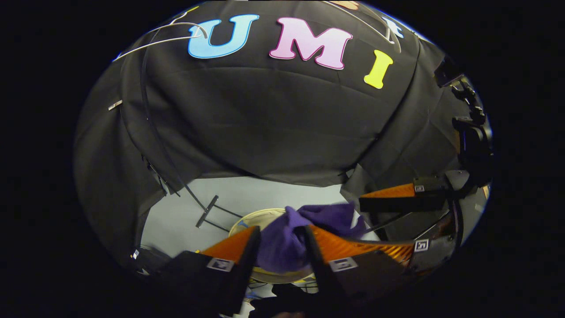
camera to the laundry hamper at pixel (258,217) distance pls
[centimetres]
59 cm
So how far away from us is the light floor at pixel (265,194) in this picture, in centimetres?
108 cm
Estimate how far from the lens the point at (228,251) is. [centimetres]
8 cm
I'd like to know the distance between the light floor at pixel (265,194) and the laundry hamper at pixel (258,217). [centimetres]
49 cm
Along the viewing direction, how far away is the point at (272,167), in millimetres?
987 mm
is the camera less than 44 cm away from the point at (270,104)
no
